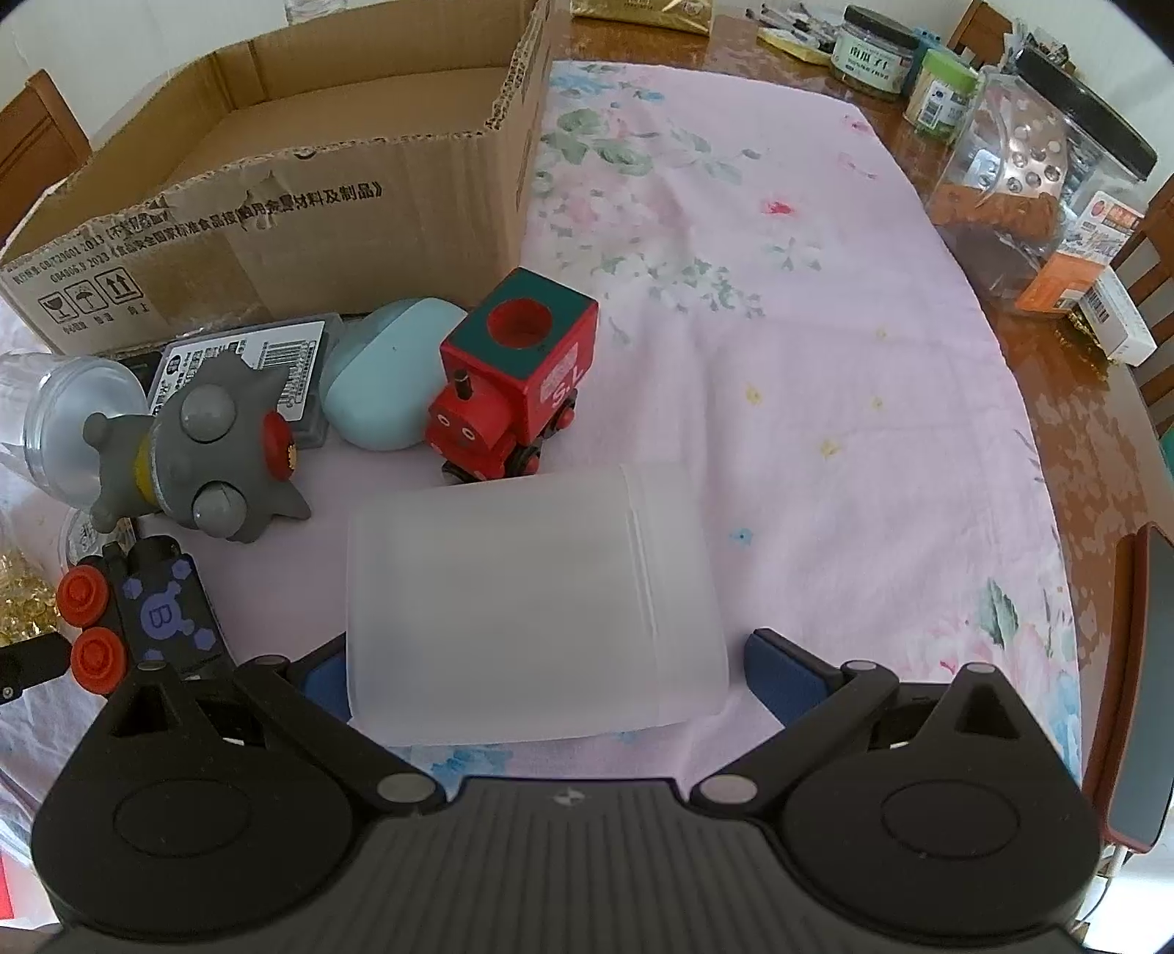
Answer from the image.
farther object (the red toy train | the teal case)	The teal case.
the frosted plastic box grip opening	8.2 cm.
the teal case at (389, 375) distance from the red toy train at (514, 382)	5.4 cm.
